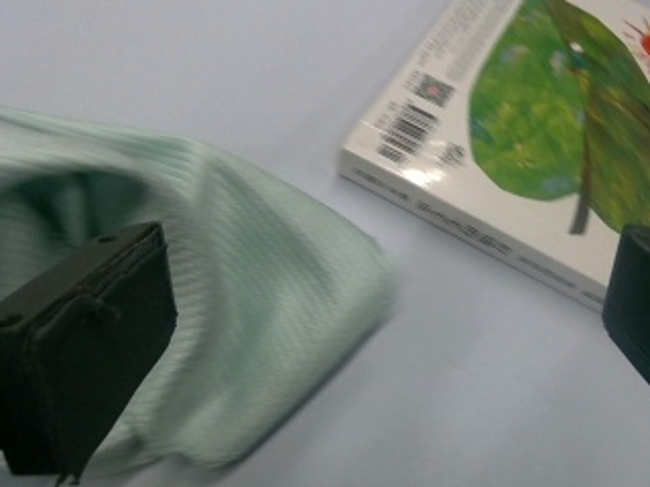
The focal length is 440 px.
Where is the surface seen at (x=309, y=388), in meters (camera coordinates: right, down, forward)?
(-0.005, 0.047, 0.143)

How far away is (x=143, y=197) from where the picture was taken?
0.12m

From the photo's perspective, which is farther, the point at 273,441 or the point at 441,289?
the point at 441,289

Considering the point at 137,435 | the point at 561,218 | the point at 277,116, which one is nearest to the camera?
the point at 137,435

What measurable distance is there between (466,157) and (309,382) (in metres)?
0.10

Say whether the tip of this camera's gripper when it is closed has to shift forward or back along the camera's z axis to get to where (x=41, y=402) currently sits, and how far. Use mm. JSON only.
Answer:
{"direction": "back", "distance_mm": 52}

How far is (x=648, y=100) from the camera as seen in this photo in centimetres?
18.9

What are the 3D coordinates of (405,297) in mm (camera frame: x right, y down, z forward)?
(29, 19, 157)

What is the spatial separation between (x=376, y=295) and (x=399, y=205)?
3.9 cm

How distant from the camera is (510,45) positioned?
0.655 ft

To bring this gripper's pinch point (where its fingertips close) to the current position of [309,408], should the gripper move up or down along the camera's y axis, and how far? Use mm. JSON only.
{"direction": "down", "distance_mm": 45}

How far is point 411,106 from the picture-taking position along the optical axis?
0.584 ft

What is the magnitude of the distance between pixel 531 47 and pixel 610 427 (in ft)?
0.54

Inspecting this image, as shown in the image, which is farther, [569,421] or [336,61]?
[336,61]

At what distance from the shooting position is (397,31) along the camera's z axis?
0.716ft

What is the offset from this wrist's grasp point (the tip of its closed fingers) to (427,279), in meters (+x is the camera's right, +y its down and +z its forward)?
(0.019, 0.006, 0.048)

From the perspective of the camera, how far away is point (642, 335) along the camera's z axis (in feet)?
0.24

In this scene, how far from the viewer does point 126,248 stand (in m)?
0.08

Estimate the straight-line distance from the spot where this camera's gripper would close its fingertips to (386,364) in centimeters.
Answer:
4.8

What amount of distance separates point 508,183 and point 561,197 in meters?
0.02

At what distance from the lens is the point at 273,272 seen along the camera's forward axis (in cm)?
15.9

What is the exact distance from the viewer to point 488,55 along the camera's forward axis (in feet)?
0.64

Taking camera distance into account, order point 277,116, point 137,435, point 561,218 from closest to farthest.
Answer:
point 137,435 < point 561,218 < point 277,116

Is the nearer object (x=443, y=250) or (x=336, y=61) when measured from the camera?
(x=443, y=250)

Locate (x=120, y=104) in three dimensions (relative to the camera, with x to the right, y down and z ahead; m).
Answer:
(-0.084, -0.058, 0.190)

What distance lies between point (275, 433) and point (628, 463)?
0.377 ft

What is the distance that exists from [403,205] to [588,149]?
0.266ft
